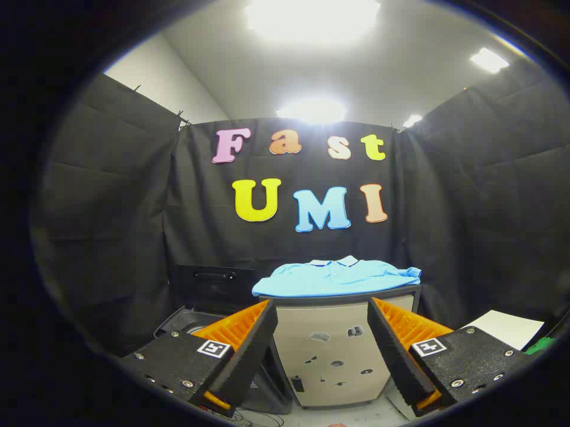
Find the light blue polo shirt and give the pixel. Not visible? Then just say "null". Answer: column 336, row 279
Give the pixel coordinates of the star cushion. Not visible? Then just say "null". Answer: null
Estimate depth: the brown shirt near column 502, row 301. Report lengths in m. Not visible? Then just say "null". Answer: null
Give the pixel coordinates of the beige cabinet-like stand. Not visible? Then just say "null". Answer: column 330, row 350
So how far away from us is point column 246, row 147 in this picture, in m? Answer: Somewhere near 1.396 m.
